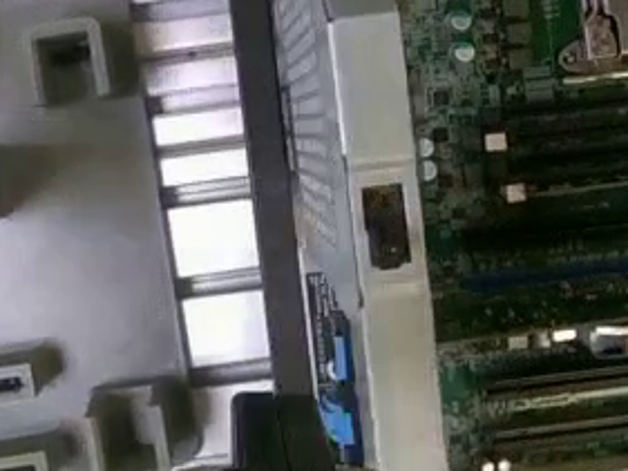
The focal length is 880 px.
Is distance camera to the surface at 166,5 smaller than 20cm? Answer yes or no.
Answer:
No.
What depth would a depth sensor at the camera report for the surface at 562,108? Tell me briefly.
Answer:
It's about 36.6cm away.
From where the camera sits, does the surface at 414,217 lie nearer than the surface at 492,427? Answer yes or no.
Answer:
Yes.
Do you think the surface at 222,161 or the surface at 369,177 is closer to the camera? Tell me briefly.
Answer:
The surface at 369,177 is nearer the lens.
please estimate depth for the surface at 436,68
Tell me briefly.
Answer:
Estimated at 36.0cm.
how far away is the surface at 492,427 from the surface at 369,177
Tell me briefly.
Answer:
Around 20.1cm, point to point.
